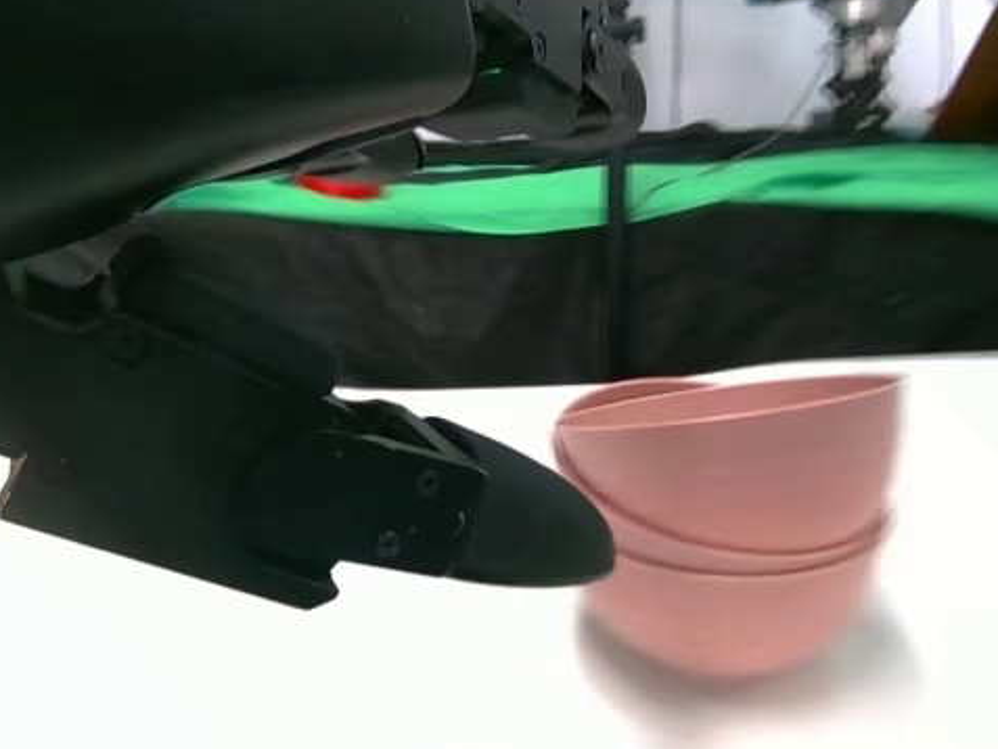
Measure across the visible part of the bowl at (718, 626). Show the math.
Real span ≈ 7.9 cm
Opposite edges: (603, 624), (860, 604)
Span in the image = √((860 − 603)² + (624 − 604)²) = 258 px
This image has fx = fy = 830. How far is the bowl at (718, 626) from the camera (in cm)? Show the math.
Depth = focal length × real span ÷ span in the image = 830 × 7.9 ÷ 258 = 25.4 cm
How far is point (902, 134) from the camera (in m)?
1.197
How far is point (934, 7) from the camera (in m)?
1.615
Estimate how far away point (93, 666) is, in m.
0.287
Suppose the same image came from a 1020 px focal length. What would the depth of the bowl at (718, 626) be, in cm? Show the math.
Depth = focal length × real span ÷ span in the image = 1020 × 7.9 ÷ 258 = 31.2 cm
